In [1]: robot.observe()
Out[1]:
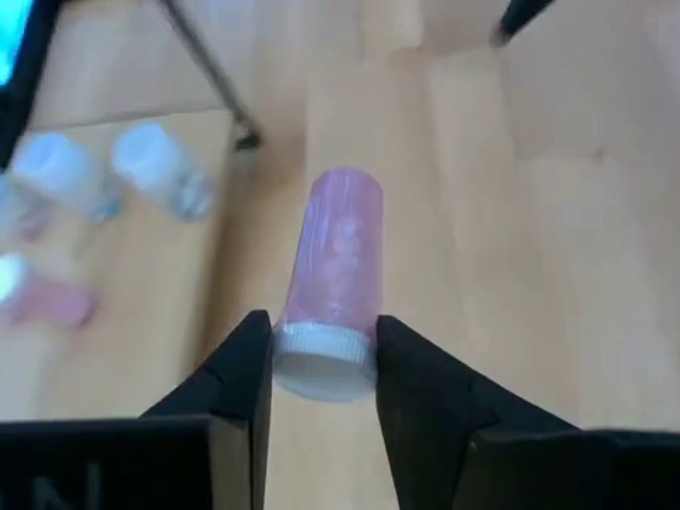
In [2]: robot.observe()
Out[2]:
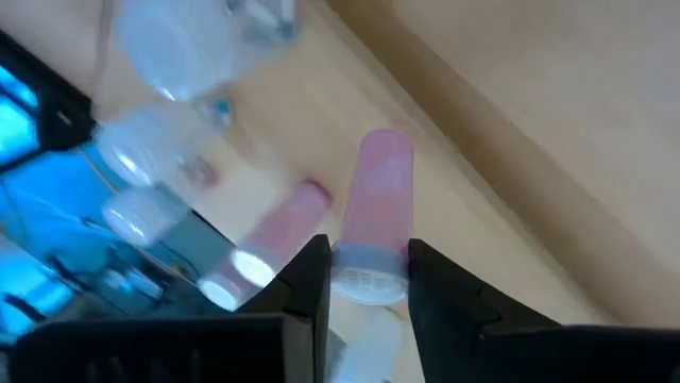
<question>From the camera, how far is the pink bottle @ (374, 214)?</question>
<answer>4 inches.</answer>
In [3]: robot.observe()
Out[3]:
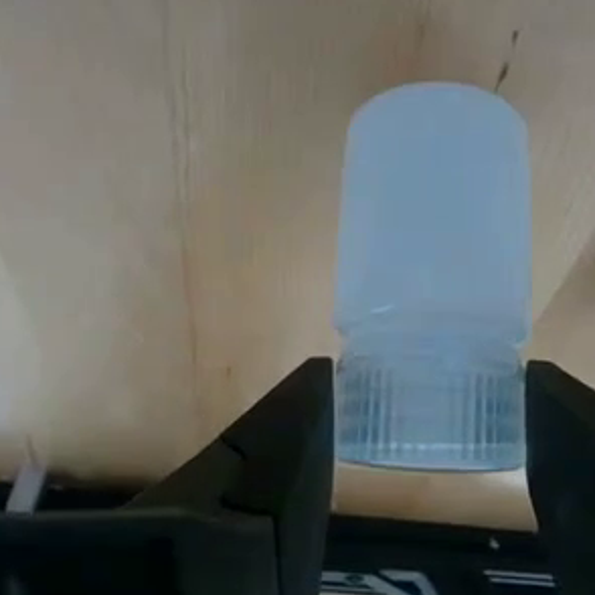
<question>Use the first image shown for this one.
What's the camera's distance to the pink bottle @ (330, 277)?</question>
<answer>4 inches.</answer>
